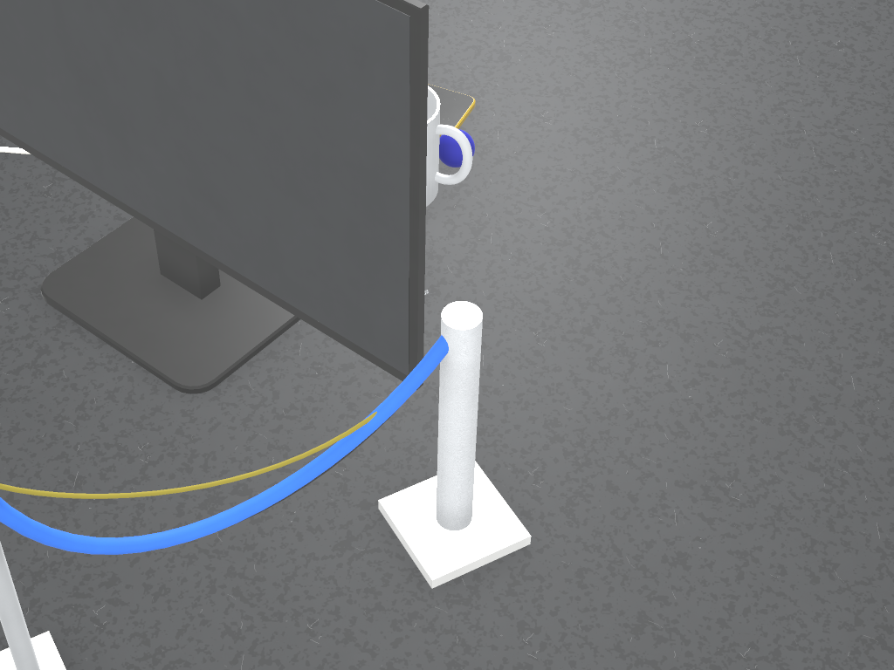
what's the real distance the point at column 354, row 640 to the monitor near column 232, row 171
I'd say 0.39 m.
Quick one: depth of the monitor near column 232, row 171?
It's about 1.24 m away.
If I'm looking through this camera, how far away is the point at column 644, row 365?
About 1.38 m.
